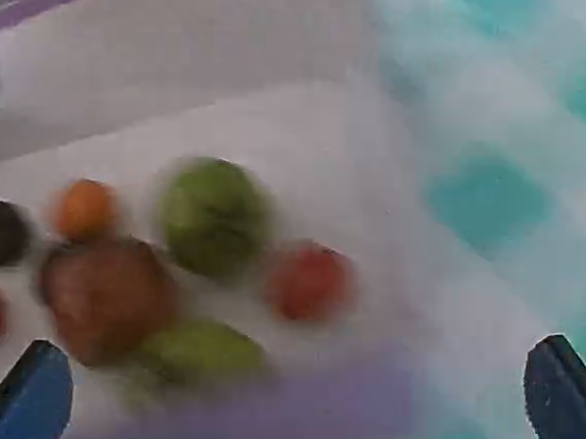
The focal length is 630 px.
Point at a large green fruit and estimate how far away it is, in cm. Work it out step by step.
Position in the image: (214, 210)
Edge pixels: (172, 180), (254, 258)
Apparent span = sqrt((254 - 172)**2 + (258 - 180)**2) = 113 px
Real span ~ 5.6 cm
Depth = focal length * real span / apparent span = 630 * 5.6 / 113 = 31.2 cm
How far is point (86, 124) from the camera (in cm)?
41.5
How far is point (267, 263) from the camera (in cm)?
33.1
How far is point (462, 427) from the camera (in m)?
0.260
